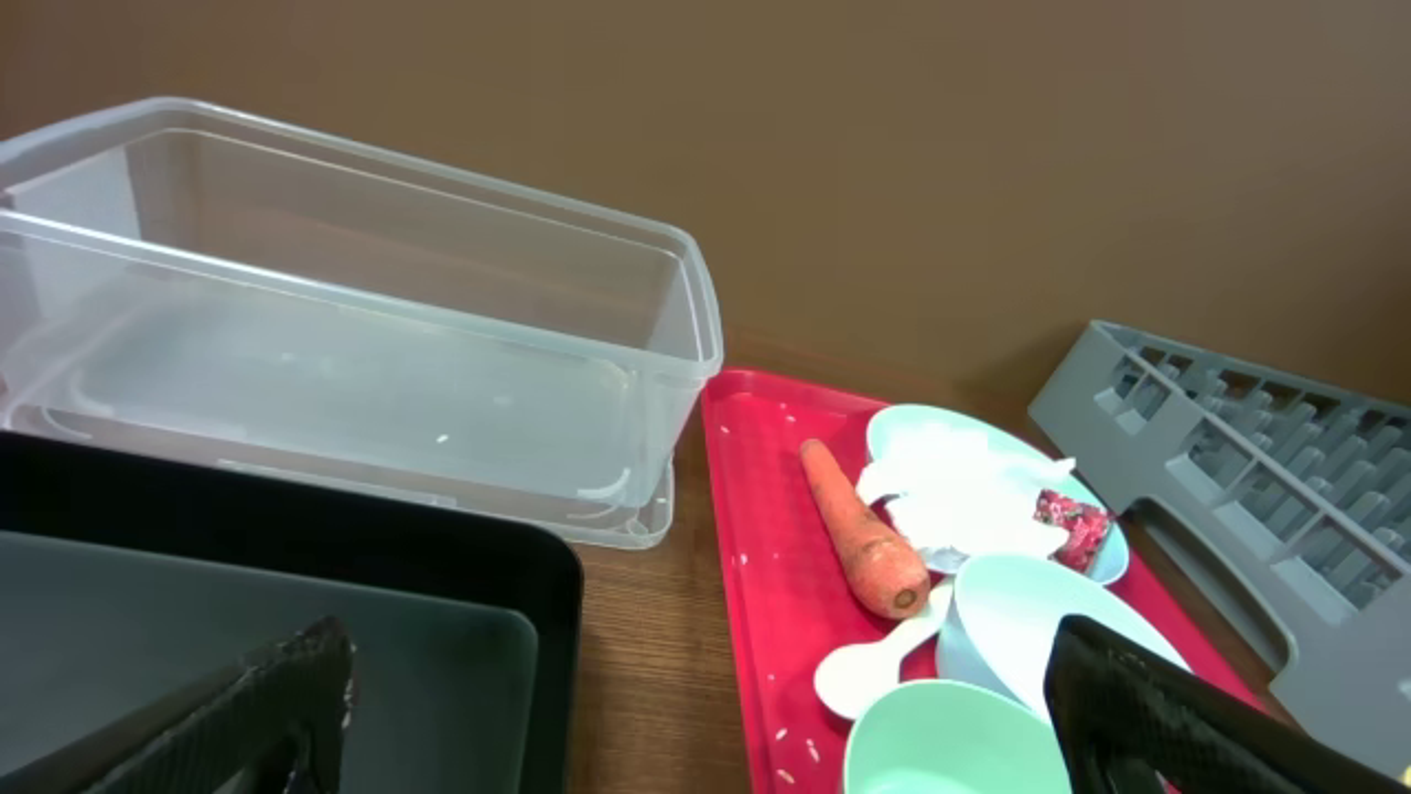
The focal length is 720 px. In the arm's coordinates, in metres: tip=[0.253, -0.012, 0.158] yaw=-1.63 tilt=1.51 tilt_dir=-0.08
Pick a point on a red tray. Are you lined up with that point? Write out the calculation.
Red tray: at (777, 596)
Going straight down, the gripper lands: below the image
Gap right in the image ~ 0.090 m
Gap up in the image ~ 0.198 m
Image right, in the arm's axes = (cos(yaw), sin(yaw)) = (cos(-1.63), sin(-1.63)) = (-0.059, -0.998)
Image up, in the arm's axes = (-sin(yaw), cos(yaw)) = (0.998, -0.059)
Move = gap right * image right + gap up * image up = 0.090 * (-0.059, -0.998) + 0.198 * (0.998, -0.059) = (0.192, -0.102) m
New position = tip + move = (0.253, -0.012) + (0.192, -0.102) = (0.445, -0.114) m
Distance to move = sqrt(0.192**2 + (-0.102)**2) = 0.217 m
Lined up (within 0.02 m)? 0.217 >= 0.02, so no
